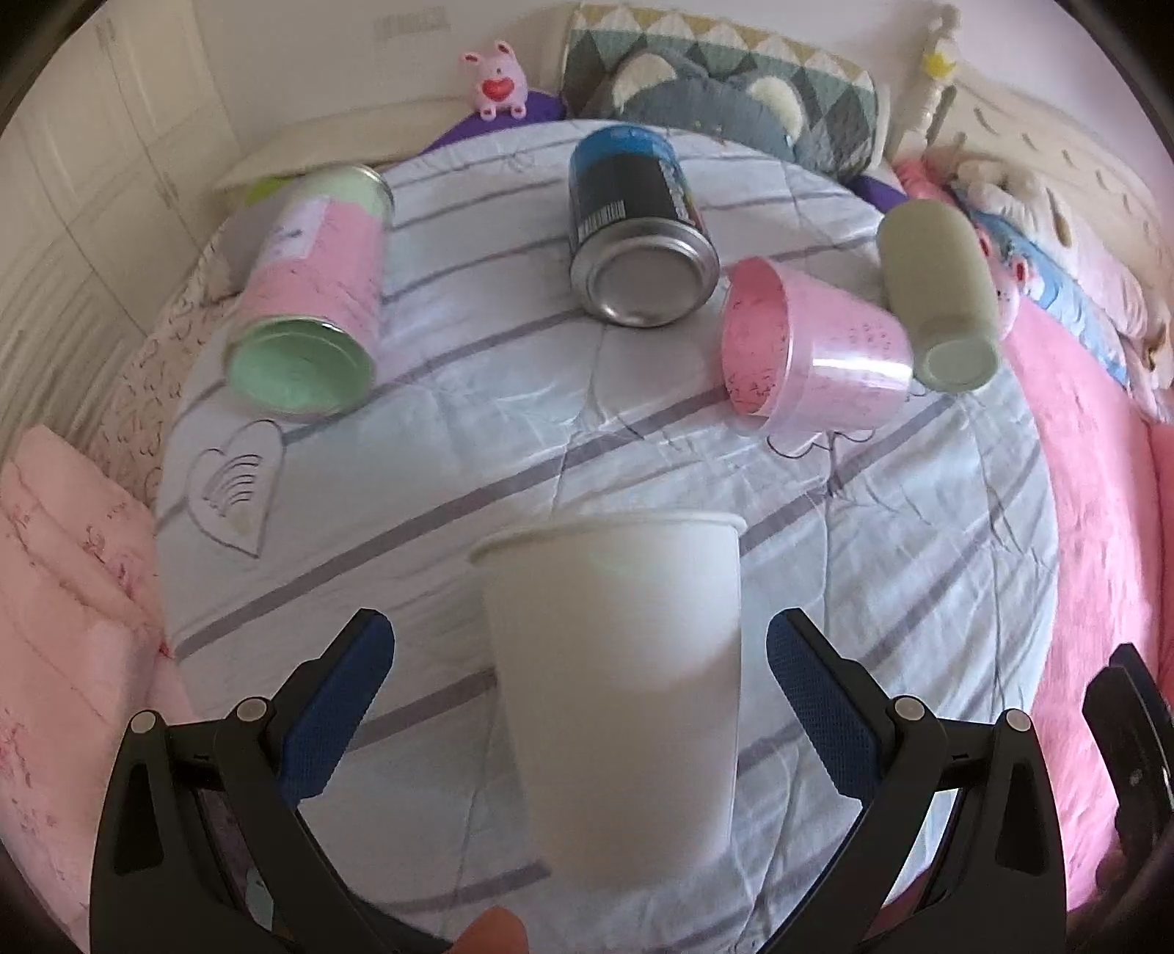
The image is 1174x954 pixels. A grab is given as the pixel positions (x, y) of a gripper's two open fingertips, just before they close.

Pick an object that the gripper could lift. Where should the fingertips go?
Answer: [[538, 214], [709, 219]]

